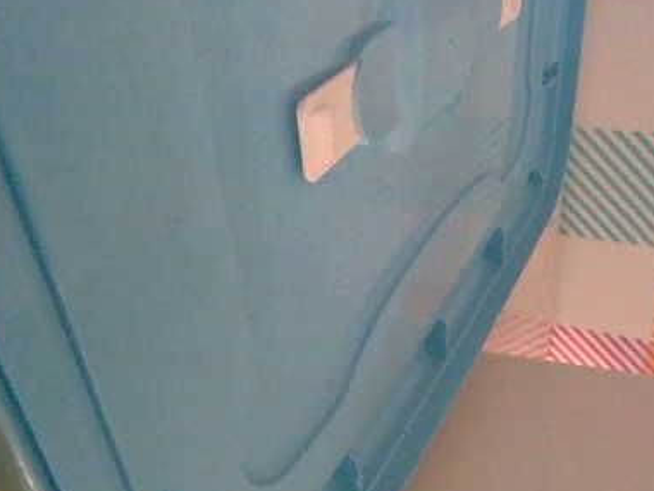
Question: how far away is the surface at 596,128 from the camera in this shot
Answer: 457 mm

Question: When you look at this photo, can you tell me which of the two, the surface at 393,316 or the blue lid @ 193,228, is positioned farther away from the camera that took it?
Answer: The surface at 393,316

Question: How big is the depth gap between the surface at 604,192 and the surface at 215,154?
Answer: 351 mm

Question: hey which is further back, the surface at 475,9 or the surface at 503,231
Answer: The surface at 503,231

